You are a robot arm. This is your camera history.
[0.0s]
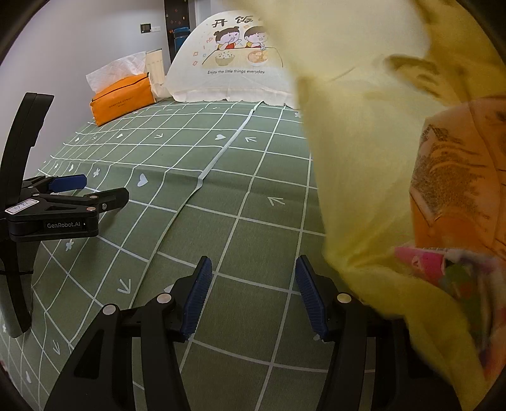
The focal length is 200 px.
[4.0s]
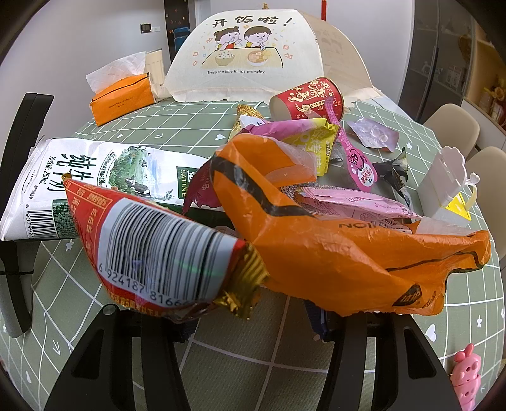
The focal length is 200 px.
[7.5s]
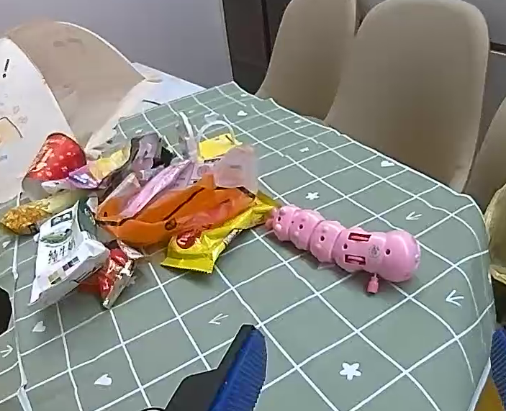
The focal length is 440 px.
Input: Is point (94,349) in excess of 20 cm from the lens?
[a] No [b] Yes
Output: [b] Yes
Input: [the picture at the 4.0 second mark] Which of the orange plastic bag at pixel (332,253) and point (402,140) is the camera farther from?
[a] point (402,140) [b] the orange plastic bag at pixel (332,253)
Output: [a] point (402,140)
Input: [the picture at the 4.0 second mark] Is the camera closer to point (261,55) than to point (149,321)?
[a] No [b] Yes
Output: [a] No
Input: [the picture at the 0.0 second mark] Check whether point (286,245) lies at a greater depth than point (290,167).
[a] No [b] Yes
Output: [a] No
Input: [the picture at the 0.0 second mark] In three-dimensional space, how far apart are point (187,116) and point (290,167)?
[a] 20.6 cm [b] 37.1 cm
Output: [a] 20.6 cm
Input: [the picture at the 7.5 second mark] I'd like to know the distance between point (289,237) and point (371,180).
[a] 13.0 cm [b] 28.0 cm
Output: [a] 13.0 cm
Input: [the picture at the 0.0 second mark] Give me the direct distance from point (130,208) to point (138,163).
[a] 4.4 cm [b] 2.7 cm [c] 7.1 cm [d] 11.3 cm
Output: [c] 7.1 cm
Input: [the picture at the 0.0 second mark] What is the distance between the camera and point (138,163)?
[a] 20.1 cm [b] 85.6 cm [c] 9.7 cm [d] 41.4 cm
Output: [a] 20.1 cm
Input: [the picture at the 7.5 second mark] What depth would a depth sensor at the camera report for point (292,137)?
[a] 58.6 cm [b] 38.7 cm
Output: [a] 58.6 cm
